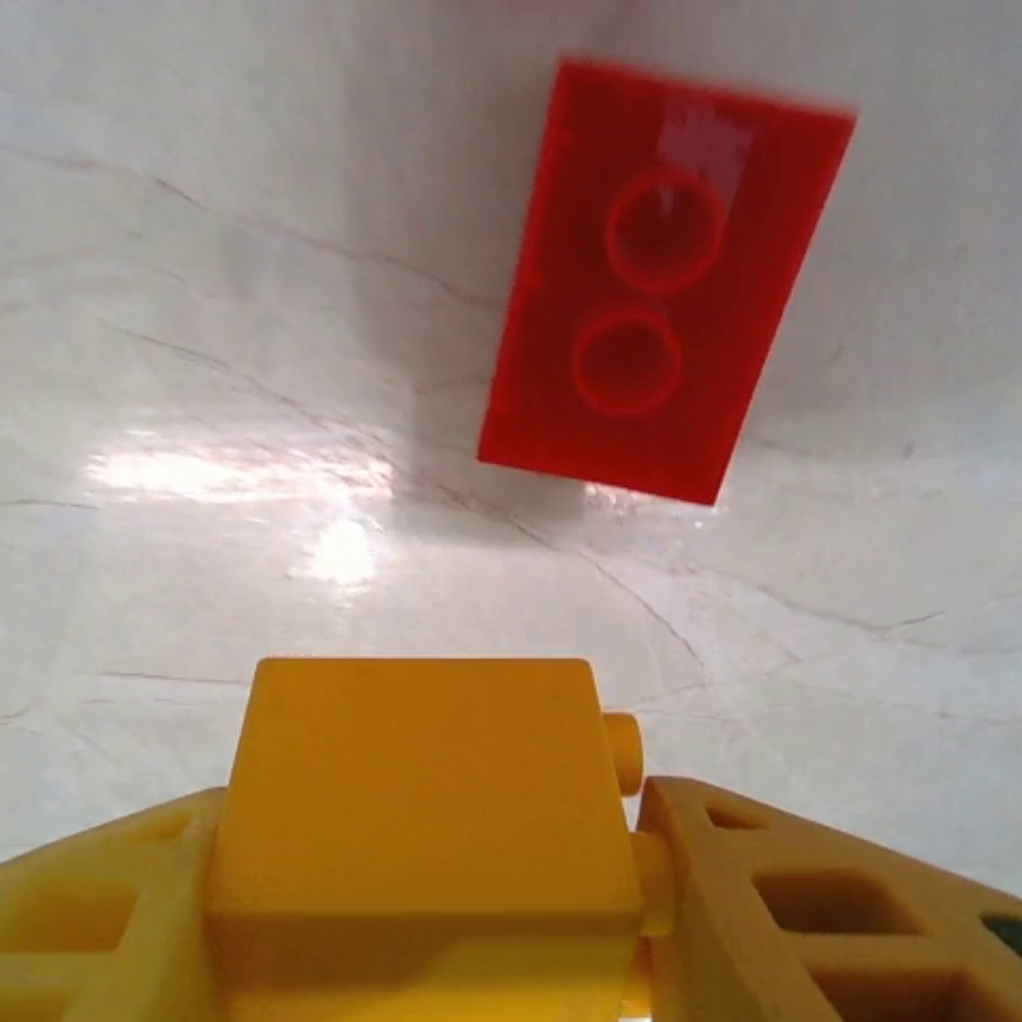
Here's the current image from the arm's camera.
The red lego at pixel (680, 193) appears at a camera distance of 0.09 metres.
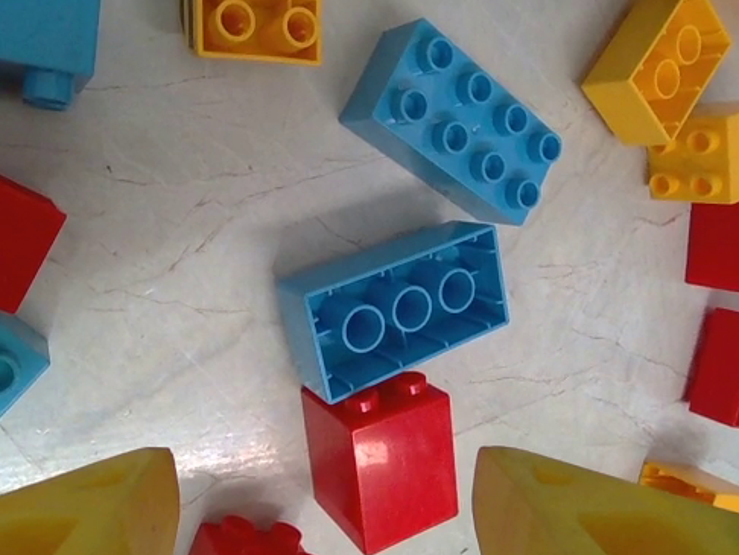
The blue brick at pixel (425, 104) appears at a camera distance of 0.16 metres.
